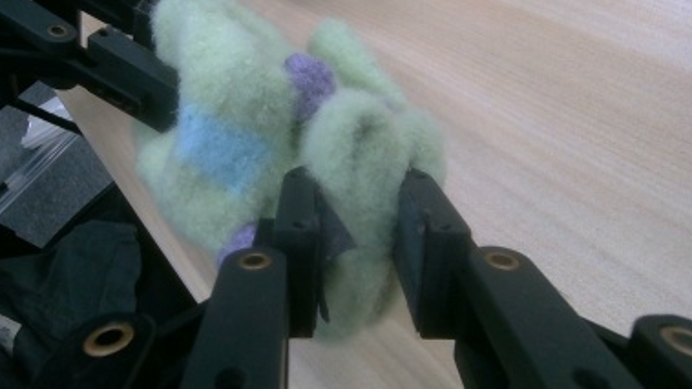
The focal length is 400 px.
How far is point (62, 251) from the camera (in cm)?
33.5
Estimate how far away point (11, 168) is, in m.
1.280
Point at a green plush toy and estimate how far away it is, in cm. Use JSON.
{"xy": [283, 110], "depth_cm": 8.9}
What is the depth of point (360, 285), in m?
0.091
